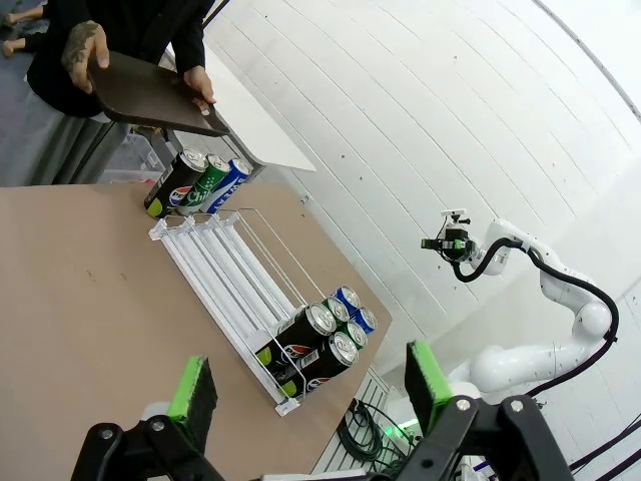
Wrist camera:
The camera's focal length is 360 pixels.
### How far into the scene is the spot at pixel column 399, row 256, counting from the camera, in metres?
Roughly 2.121 m

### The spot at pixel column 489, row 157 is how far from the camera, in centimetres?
Roughly 188.8 cm

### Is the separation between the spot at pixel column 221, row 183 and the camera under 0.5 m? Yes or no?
No

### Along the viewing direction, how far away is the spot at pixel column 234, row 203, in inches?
Roughly 34.8 in

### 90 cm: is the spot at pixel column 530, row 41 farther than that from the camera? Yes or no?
Yes

